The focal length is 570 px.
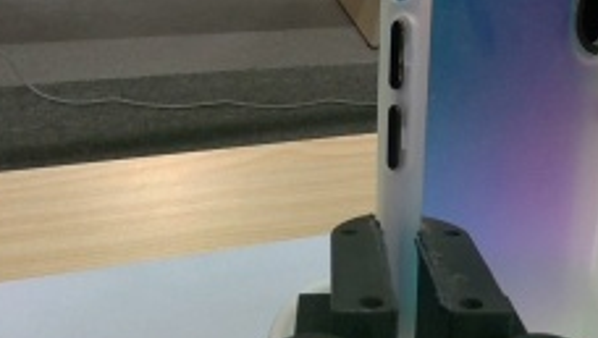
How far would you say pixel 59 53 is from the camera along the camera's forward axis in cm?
160.6

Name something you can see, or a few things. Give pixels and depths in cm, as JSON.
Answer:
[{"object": "case", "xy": [528, 134], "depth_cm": 15.7}]

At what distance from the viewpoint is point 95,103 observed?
1463 mm

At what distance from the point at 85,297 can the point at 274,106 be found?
1295 millimetres

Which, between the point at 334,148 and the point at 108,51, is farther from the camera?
the point at 108,51

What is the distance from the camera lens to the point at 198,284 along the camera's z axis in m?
0.260

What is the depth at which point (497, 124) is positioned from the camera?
0.154 m

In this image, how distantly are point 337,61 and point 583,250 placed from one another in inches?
62.48

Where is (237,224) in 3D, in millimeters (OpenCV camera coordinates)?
(-33, 31, 314)

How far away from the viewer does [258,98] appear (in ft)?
5.077

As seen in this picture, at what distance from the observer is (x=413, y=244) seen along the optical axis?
112 millimetres

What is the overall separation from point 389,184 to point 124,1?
6.238 feet

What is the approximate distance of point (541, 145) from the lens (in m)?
0.158

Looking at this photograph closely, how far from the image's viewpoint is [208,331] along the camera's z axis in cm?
24.2

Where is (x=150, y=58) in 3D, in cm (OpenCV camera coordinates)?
(-40.0, -29.6, 163.4)

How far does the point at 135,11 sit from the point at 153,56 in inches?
10.07

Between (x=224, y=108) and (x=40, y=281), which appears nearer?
(x=40, y=281)

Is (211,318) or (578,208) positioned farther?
(211,318)
